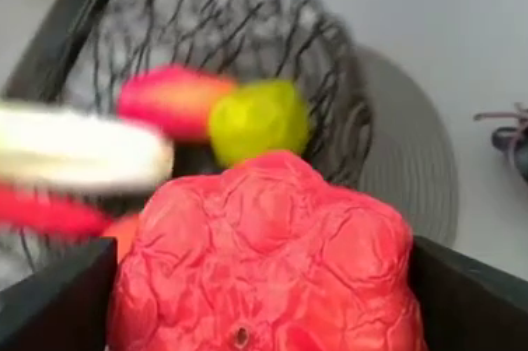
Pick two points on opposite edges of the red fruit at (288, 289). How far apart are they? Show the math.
Actual span ~ 6.0 cm
Edges: (114, 289), (411, 289)
Span in the image = 411 - 114 = 297 px
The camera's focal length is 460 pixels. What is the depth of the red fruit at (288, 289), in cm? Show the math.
Depth = focal length * actual span / span in the image = 460 * 6.0 / 297 = 9.3 cm
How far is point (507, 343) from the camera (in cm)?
7.4
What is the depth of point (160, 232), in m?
0.095
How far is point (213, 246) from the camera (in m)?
0.092
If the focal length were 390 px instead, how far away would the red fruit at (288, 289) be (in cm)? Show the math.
Depth = focal length * actual span / span in the image = 390 * 6.0 / 297 = 7.9 cm
